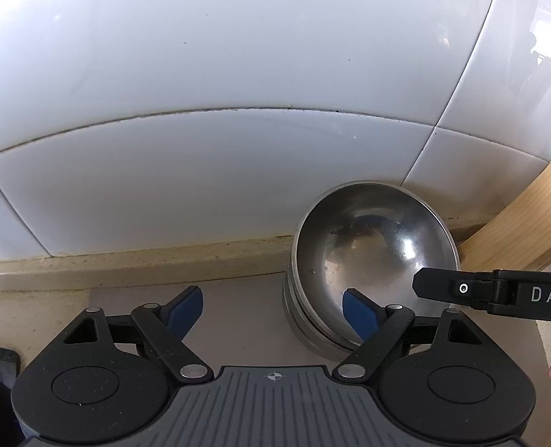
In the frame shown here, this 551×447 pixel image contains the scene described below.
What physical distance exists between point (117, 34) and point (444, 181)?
0.281 metres

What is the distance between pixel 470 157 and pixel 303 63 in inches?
7.64

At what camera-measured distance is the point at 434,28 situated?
0.333ft

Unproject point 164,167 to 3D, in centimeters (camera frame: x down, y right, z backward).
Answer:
(-3.5, -6.8, -15.2)

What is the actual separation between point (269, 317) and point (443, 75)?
0.775 feet

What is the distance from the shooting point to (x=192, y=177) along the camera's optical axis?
0.538 feet

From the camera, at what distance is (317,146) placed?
0.164m

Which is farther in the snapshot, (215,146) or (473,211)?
(473,211)

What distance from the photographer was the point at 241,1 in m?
0.086

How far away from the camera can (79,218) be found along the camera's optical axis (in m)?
0.164

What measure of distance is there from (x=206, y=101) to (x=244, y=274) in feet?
0.531

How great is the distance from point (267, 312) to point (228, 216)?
9.3 cm

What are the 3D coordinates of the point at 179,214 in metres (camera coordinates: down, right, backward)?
(-0.007, -0.071, -0.188)

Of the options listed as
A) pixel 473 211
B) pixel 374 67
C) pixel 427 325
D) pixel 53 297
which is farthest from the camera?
pixel 473 211

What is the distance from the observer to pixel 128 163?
14.1cm

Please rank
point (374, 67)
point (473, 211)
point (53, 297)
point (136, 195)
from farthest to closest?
point (473, 211) → point (53, 297) → point (136, 195) → point (374, 67)

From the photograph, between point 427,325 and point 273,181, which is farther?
point 273,181

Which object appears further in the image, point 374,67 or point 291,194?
point 291,194

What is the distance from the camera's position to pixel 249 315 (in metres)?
0.225

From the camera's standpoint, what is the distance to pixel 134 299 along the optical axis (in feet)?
0.705

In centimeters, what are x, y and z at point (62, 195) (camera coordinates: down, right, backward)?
(-2.1, -15.0, -14.2)

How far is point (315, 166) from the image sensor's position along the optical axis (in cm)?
17.9

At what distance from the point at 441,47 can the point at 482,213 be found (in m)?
0.298
